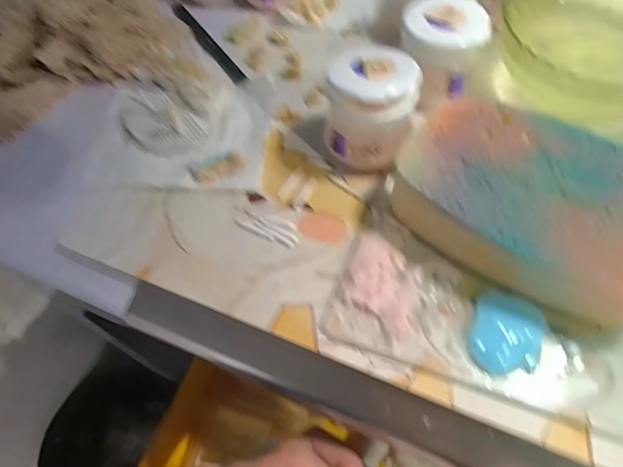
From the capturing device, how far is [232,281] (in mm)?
236

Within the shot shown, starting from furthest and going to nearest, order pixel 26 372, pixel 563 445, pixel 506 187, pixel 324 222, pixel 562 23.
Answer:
pixel 26 372 > pixel 562 23 > pixel 324 222 > pixel 506 187 > pixel 563 445

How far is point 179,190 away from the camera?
10.66 inches

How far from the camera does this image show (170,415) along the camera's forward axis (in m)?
0.343

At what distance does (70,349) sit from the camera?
78.7 cm

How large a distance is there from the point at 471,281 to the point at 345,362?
76mm

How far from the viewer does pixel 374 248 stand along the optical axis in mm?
236

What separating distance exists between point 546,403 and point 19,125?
14.53 inches

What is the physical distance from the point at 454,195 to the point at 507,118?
0.062 meters

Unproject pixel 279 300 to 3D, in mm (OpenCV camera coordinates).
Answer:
(-16, 35, 228)

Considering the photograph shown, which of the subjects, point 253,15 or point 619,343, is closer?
point 619,343

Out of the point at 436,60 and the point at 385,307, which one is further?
the point at 436,60

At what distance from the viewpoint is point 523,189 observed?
0.210 m

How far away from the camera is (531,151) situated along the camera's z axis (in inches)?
8.75

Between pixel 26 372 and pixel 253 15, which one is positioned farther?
pixel 26 372

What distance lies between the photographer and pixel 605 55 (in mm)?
279

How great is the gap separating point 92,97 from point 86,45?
0.035 meters

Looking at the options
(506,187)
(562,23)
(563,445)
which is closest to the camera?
(563,445)

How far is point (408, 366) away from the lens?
204 millimetres

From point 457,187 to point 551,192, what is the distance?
0.148ft

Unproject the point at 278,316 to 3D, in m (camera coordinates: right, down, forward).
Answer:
(-0.016, 0.042, 0.224)

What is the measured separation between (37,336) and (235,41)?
61.8 cm

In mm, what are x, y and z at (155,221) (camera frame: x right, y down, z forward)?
(-92, -7, 264)
